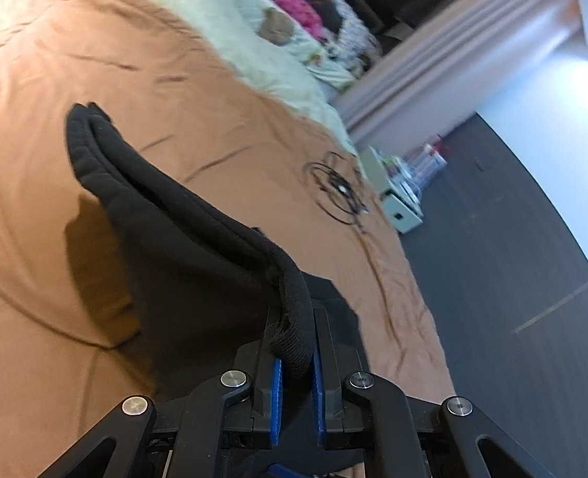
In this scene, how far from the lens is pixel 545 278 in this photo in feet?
4.023

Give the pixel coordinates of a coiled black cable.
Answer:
(338, 190)

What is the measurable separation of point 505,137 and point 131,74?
6.449 ft

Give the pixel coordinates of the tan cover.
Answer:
(7, 132)

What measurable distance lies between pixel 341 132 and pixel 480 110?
4.417ft

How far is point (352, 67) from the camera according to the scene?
161.4 centimetres

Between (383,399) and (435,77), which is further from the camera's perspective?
(435,77)

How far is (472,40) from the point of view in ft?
4.118

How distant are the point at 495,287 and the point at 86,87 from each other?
1.794m

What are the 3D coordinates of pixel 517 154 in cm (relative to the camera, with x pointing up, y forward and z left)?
(49.1, 151.1, -131.1)

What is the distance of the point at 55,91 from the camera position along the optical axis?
353mm

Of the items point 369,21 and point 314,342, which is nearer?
point 314,342

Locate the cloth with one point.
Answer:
(168, 227)

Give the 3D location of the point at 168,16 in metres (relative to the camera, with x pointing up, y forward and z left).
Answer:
(0.535, 0.597, 0.303)

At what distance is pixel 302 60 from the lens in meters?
1.454

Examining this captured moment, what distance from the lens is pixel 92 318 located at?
0.262 meters

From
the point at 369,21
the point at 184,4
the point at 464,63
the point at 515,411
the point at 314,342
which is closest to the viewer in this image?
the point at 314,342

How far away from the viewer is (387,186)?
64.57 inches

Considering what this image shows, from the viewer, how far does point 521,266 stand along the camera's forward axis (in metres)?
1.344

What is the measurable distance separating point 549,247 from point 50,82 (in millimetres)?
1921
